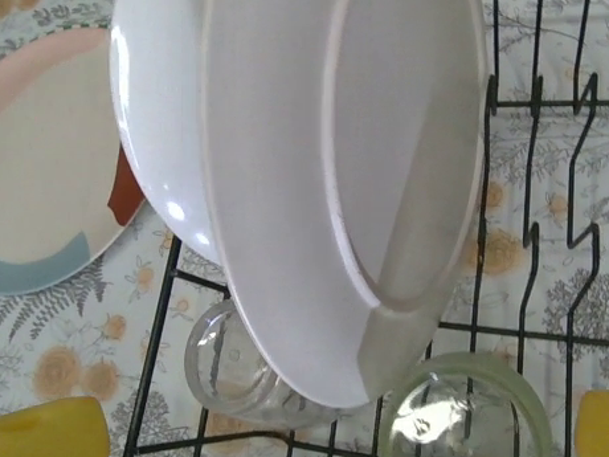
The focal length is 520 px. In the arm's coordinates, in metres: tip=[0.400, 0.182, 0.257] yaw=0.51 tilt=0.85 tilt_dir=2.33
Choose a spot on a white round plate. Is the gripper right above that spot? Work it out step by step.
White round plate: at (323, 129)
Spot straight below the gripper: (446, 421)
Gap right in the image ≈ -0.015 m
Gap up in the image ≈ 0.086 m
Image right, in the arm's axes = (cos(yaw), sin(yaw)) = (cos(0.51), sin(0.51)) = (0.873, 0.488)
Image up, in the arm's axes = (-sin(yaw), cos(yaw)) = (-0.488, 0.873)
Move = gap right × image right + gap up × image up = -0.015 × (0.873, 0.488) + 0.086 × (-0.488, 0.873) = (-0.055, 0.068) m
Target = tip + move = (0.400, 0.182) + (-0.055, 0.068) = (0.345, 0.250) m
Distance to move = √((-0.055)² + 0.068²) = 0.087 m
Lined up (within 0.02 m)? 0.087 ≥ 0.02, so no
